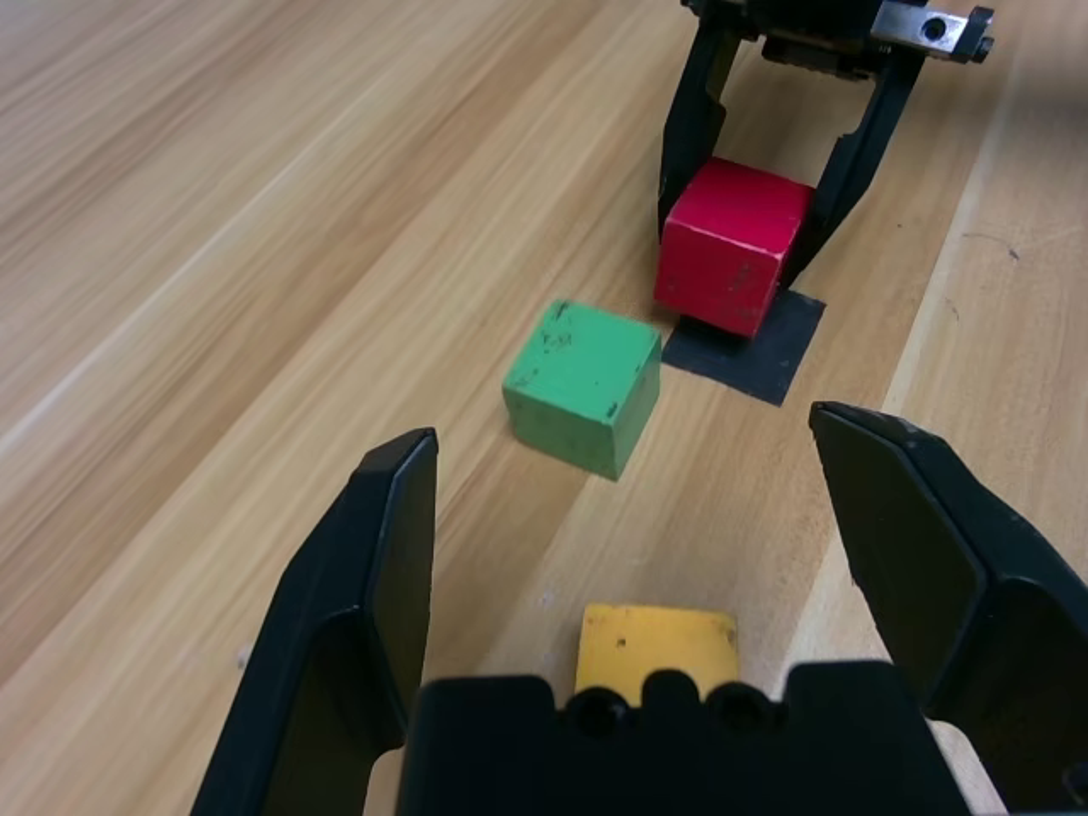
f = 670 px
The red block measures 40 mm across.
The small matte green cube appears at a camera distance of 211 mm.
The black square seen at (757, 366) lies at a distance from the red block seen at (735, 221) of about 60 mm.
